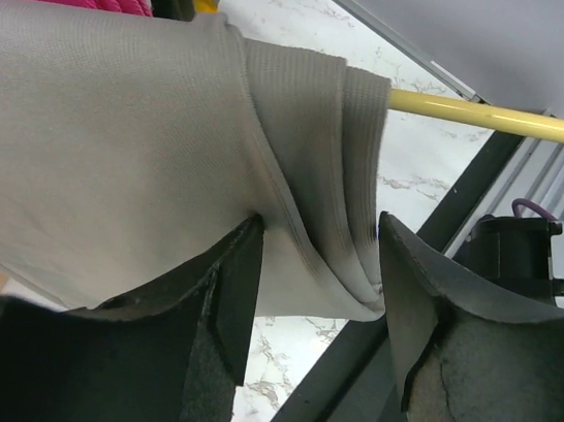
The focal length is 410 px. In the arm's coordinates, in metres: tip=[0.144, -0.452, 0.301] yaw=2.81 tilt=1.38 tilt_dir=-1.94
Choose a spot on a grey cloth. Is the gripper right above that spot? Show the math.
Grey cloth: at (143, 133)
Where the gripper would land: (319, 226)
Gap right in the picture ≈ -0.060 m
Gap up in the picture ≈ 0.017 m
Picture right, in the arm's axes = (cos(yaw), sin(yaw)) = (cos(2.81), sin(2.81)) = (-0.946, 0.326)
Picture up, in the arm's axes = (-sin(yaw), cos(yaw)) = (-0.326, -0.946)
Move = gap right × picture right + gap up × picture up = -0.060 × (-0.946, 0.326) + 0.017 × (-0.326, -0.946) = (0.051, -0.036) m
Target = tip + move = (0.144, -0.452) + (0.051, -0.036) = (0.195, -0.488) m
Length of the move = √(0.051² + (-0.036)²) = 0.062 m
Lined up (within 0.02 m)? 0.062 ≥ 0.02, so no
